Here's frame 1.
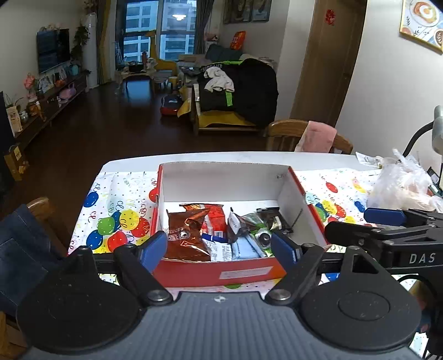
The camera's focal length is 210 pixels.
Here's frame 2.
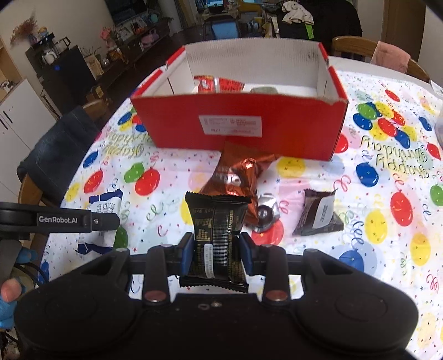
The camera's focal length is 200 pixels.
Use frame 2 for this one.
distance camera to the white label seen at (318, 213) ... 19.3 centimeters
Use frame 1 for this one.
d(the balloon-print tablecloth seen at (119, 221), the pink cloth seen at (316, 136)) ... 88.1 centimeters
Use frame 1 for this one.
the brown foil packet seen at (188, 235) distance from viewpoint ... 30.5 centimeters
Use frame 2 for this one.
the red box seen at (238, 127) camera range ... 25.6 centimeters
